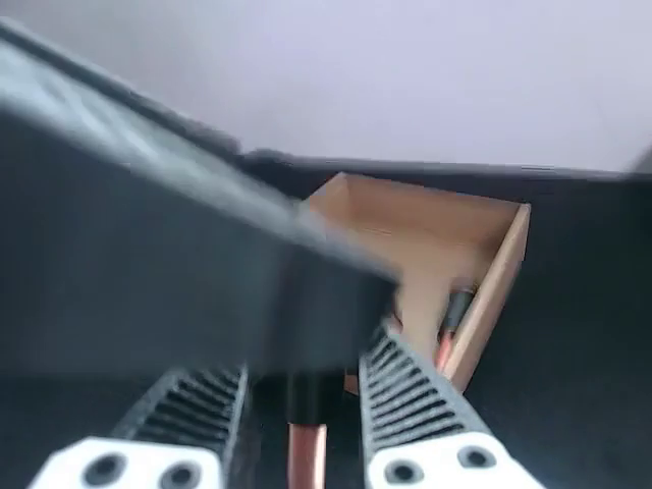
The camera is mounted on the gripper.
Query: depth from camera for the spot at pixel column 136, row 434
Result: Looks like 8.1 centimeters.
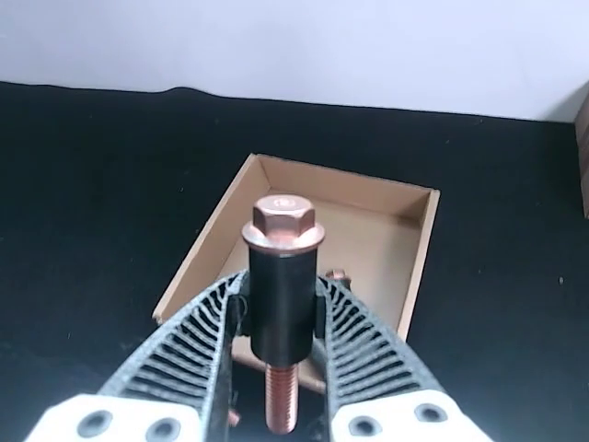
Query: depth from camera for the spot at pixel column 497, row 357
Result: Looks like 27.0 centimeters.
